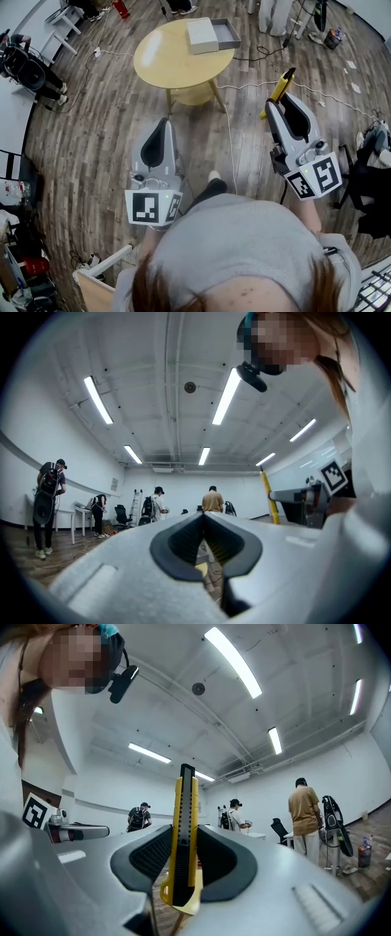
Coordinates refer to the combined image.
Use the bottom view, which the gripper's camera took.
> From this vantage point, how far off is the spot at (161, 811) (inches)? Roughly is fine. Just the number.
134
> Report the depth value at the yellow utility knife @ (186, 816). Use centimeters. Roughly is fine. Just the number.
11
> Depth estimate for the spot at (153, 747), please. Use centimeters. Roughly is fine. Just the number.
273
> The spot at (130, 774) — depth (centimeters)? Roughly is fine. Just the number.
294
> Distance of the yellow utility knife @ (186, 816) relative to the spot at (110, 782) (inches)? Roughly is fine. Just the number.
135
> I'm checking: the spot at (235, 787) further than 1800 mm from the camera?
yep
